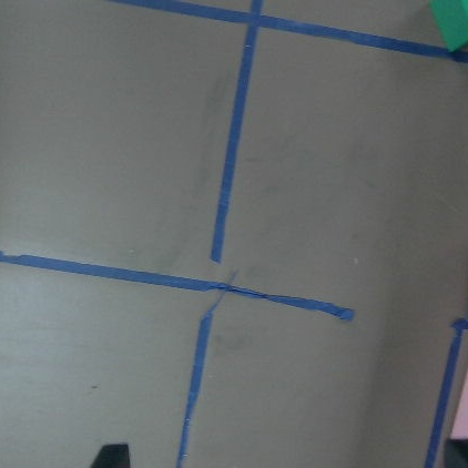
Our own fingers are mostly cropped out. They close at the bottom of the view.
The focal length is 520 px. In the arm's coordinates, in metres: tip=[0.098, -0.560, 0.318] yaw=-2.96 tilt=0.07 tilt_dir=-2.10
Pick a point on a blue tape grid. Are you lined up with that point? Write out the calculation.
Blue tape grid: at (256, 21)
Where the gripper would land: (245, 313)
Offset right in the picture ~ 0.015 m
Offset up in the picture ~ 0.257 m
Picture right, in the arm's axes = (cos(yaw), sin(yaw)) = (cos(-2.96), sin(-2.96)) = (-0.984, -0.181)
Picture up, in the arm's axes = (-sin(yaw), cos(yaw)) = (0.181, -0.984)
Move = offset right * picture right + offset up * picture up = 0.015 * (-0.984, -0.181) + 0.257 * (0.181, -0.984) = (0.032, -0.256) m
Goal = tip + move = (0.098, -0.560) + (0.032, -0.256) = (0.130, -0.816) m
Distance to move = sqrt(0.032**2 + (-0.256)**2) = 0.258 m
Lined up (within 0.02 m)? 0.258 >= 0.02, so no
